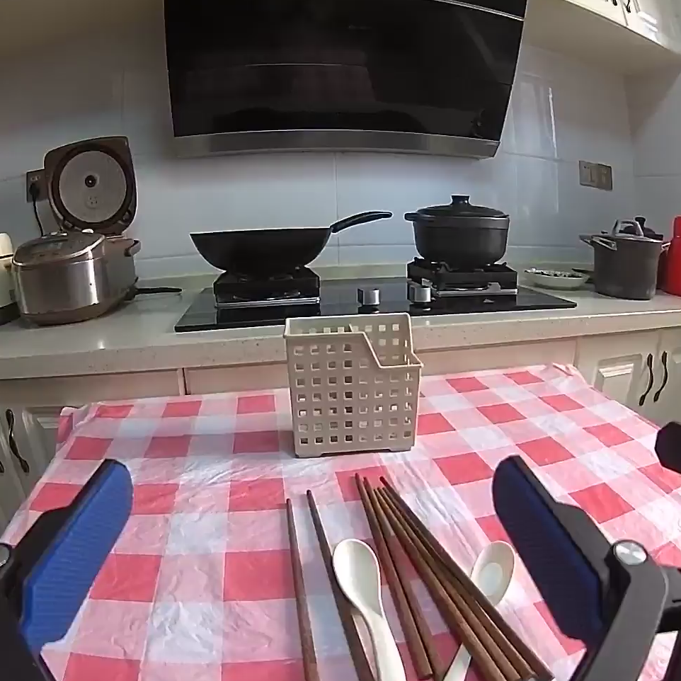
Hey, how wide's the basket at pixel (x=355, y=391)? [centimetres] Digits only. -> 14.4
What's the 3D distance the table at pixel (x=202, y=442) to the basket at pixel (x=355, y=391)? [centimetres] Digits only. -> 21.0
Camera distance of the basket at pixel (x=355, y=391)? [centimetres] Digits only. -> 47.1
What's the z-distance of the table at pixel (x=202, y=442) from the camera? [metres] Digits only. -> 0.536
